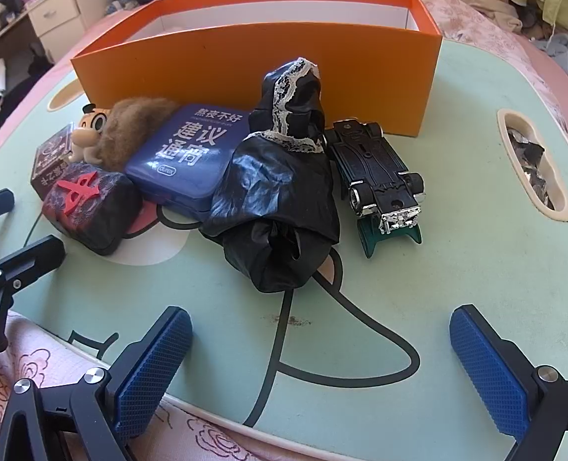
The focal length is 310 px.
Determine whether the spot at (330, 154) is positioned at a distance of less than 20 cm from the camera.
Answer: Yes
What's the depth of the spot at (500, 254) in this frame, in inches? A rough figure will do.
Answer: Approximately 4 in
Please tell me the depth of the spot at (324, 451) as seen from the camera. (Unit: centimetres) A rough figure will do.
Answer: Approximately 8 cm
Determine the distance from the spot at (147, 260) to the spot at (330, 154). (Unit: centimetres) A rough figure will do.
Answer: Approximately 9 cm
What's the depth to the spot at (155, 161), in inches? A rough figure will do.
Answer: Approximately 5 in
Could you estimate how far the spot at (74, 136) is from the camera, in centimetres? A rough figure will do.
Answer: Approximately 14 cm
